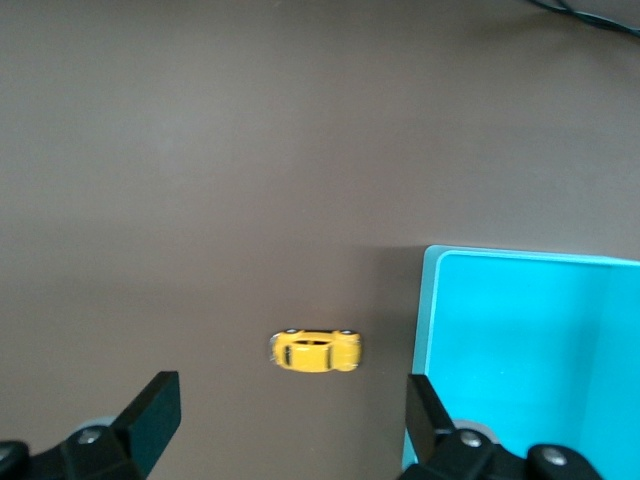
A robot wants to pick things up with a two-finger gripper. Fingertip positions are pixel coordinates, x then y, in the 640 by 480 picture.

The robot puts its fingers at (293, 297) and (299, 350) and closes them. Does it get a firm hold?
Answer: No

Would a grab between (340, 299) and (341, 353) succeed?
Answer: No

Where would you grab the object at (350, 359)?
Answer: [[314, 323], [318, 372]]

